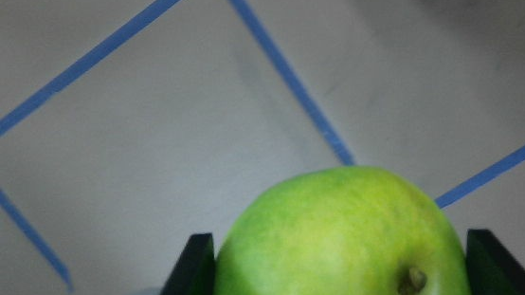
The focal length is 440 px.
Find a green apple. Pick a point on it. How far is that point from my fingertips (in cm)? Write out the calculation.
Where the fingertips would meet: pixel (337, 244), depth: about 16.0 cm
Green apple: pixel (348, 239), depth: about 12.4 cm
Ahead = object depth - fingertip depth = 12.4 - 16.0 = -3.6 cm
Right of the fingertips: about 0.0 cm
Down from the fingertips: about -1.4 cm
Distance = sqrt(ahead^2 + right^2 + down^2) = sqrt((-3.6)^2 + 0.0^2 + (-1.4)^2) = 3.9 cm
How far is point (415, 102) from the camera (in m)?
0.317
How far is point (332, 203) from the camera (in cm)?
13.3
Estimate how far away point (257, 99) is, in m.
0.319
